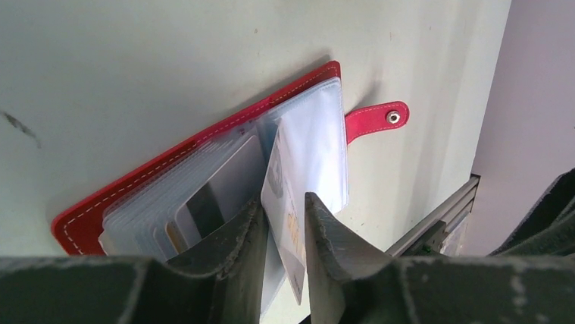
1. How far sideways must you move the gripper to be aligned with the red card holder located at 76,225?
6.8 centimetres to the left.
